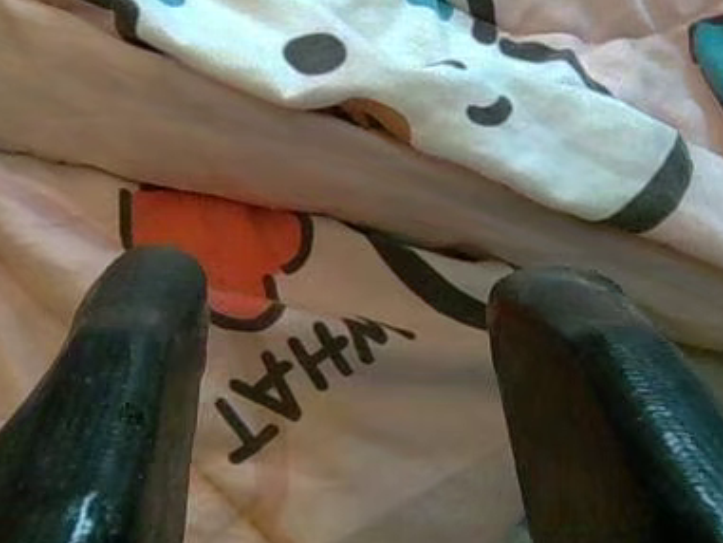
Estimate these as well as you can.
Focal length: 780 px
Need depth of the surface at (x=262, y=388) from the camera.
9.4 inches from the camera.
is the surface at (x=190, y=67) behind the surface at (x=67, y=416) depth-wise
Yes
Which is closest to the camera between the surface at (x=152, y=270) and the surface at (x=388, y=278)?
the surface at (x=152, y=270)
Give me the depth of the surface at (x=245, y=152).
The camera is 9.3 inches from the surface at (x=245, y=152).
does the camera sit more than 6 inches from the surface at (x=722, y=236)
Yes
